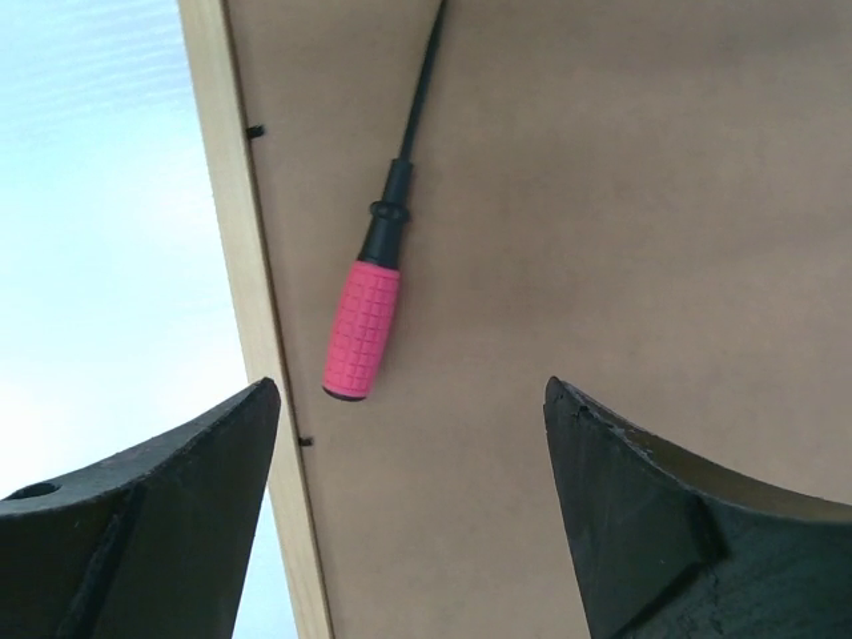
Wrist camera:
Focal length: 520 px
The side of the gripper that the screwdriver is on is the left.
In the pointing direction, the distance still to close between the jaws and the screwdriver is 6.1 centimeters.
